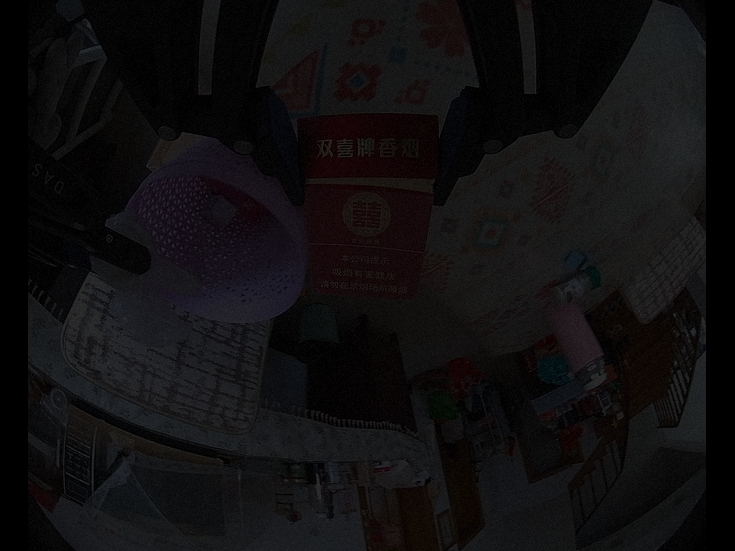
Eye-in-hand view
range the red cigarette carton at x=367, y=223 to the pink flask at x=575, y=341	45.3cm
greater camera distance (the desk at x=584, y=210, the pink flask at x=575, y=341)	The pink flask
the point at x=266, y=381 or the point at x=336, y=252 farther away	The point at x=266, y=381
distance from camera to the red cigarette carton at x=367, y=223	11.7cm
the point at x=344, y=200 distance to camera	11.1cm
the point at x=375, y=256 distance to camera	12.7cm
